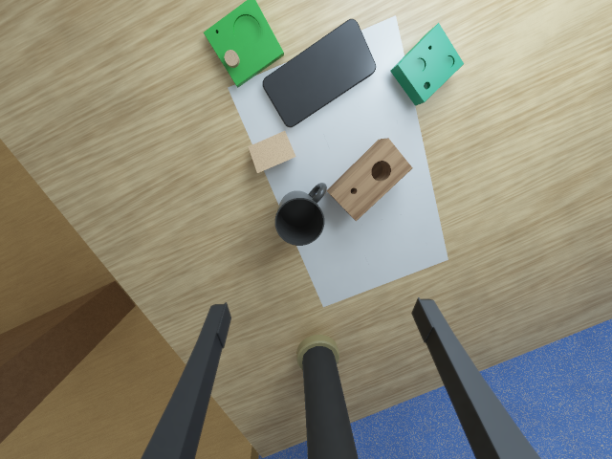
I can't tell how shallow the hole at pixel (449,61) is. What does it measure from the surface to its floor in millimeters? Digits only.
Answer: 3
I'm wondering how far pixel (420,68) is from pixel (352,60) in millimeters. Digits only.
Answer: 99
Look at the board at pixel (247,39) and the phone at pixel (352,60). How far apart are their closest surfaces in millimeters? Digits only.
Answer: 11
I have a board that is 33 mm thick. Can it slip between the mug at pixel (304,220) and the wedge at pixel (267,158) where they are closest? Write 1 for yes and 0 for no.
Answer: 1
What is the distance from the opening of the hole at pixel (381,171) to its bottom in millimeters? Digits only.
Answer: 35
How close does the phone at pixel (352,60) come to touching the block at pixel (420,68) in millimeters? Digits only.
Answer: 24
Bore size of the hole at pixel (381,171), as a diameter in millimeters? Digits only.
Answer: 31
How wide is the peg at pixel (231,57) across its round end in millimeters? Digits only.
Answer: 19
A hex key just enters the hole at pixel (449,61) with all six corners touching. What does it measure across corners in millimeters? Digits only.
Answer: 16
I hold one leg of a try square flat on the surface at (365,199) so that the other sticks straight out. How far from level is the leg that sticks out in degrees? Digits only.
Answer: 90
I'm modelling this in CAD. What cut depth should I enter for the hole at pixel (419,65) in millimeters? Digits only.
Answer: 3
